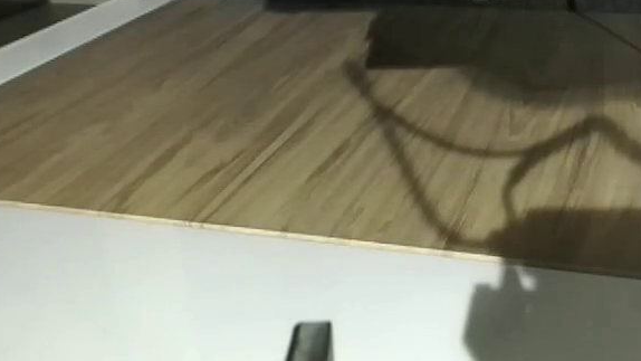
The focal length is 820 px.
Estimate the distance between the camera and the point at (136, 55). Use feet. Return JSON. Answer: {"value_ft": 4}
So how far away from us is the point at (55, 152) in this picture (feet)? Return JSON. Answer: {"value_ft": 3}
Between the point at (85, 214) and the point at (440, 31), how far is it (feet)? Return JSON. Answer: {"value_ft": 2}
